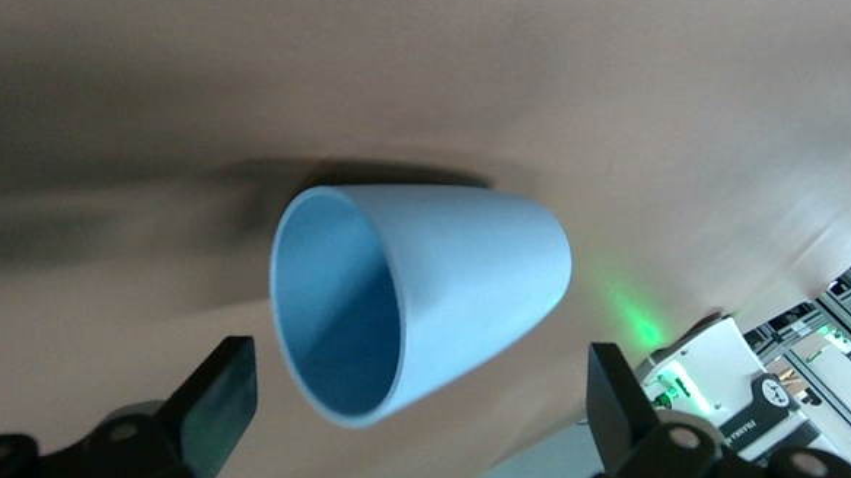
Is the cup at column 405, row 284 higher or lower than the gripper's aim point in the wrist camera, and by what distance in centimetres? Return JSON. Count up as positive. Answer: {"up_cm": 2.7}
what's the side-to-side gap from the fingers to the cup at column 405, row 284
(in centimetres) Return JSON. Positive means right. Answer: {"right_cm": -0.4}
